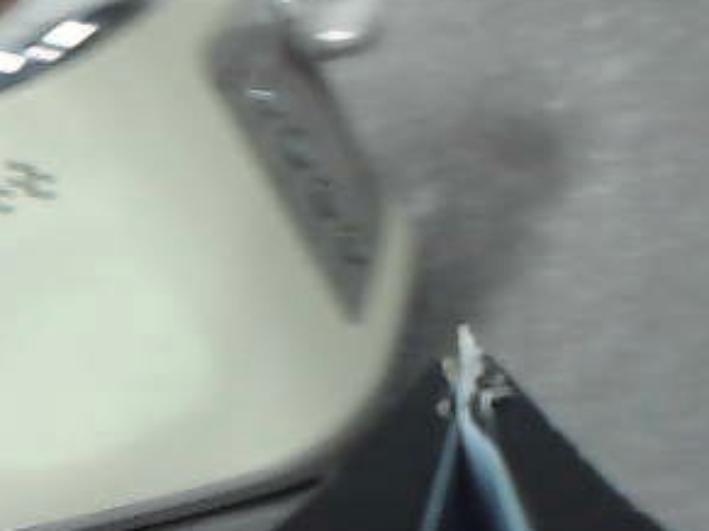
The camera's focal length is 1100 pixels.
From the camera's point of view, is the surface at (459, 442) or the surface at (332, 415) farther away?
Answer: the surface at (332, 415)
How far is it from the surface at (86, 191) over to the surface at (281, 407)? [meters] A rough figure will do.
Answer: 0.10 m
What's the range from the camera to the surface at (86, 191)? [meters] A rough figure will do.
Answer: 0.32 m
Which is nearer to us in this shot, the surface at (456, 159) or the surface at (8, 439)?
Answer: the surface at (8, 439)
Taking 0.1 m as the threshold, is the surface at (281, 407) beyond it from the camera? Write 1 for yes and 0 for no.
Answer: 1
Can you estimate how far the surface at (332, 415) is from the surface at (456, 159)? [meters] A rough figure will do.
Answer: 0.20 m
